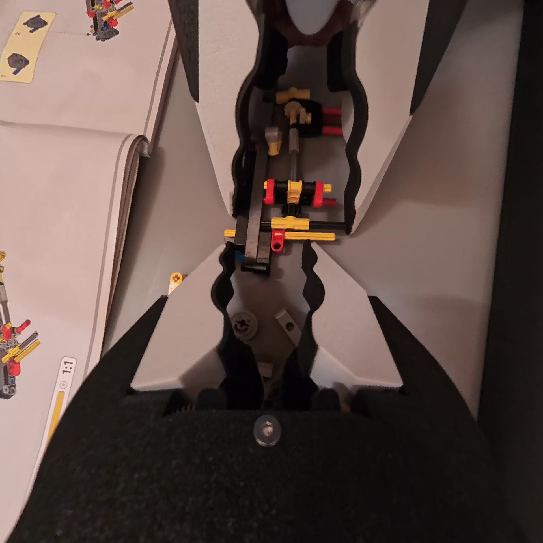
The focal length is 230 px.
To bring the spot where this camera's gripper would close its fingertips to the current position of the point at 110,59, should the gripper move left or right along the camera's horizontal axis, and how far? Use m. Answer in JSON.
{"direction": "left", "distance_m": 0.126}

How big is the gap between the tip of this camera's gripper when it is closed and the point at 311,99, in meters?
0.111

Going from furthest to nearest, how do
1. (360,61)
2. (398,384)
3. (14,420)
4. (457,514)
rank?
(14,420) → (360,61) → (398,384) → (457,514)

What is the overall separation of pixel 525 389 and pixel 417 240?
3.75 inches

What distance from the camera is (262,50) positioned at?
3.64 inches

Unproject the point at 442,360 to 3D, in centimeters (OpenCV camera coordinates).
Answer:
(10.3, 5.4, 13.8)

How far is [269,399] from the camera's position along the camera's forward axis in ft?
0.431

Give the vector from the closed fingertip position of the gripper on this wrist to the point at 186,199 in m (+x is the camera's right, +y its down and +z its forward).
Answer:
(-0.060, -0.036, 0.009)

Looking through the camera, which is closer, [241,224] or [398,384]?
[398,384]

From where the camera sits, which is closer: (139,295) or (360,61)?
(360,61)

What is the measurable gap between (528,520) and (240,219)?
21.1 centimetres

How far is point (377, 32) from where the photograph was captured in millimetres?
85

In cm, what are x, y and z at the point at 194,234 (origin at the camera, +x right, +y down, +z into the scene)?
(-5.3, -2.6, 15.7)

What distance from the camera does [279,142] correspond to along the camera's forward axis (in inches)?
5.94

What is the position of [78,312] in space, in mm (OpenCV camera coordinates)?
(-123, 26, 145)

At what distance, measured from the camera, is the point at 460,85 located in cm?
16.9

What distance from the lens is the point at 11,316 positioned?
0.482ft

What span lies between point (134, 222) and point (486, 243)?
23.7cm

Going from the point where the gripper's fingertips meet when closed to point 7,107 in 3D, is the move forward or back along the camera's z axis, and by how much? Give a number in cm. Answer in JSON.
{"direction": "forward", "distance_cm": 2.1}

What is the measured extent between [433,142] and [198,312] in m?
0.195

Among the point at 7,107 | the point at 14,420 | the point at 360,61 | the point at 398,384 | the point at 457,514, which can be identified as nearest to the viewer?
the point at 457,514

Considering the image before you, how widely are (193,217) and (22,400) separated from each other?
15.4 centimetres

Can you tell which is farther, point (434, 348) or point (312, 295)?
point (434, 348)

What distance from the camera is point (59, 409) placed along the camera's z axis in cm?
13.9

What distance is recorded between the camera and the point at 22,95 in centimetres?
17.5

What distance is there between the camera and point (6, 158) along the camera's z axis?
156 millimetres

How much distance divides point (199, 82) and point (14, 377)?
7.95 inches
